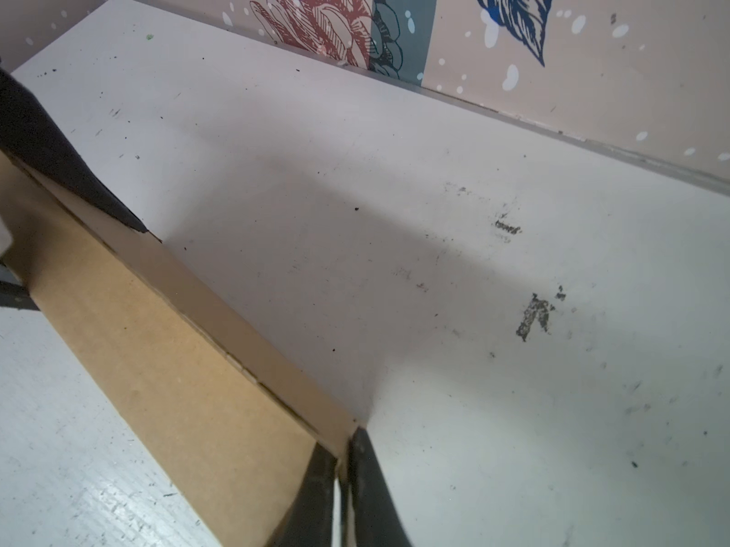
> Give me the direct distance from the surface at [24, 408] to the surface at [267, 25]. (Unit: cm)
57.4 cm
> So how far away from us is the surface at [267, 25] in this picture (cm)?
49.4 cm
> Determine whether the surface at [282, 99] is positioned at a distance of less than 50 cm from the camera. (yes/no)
Yes
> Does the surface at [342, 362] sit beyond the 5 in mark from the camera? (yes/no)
Yes
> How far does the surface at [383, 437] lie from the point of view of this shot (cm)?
26.2 cm
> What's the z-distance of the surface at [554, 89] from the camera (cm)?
39.1 cm
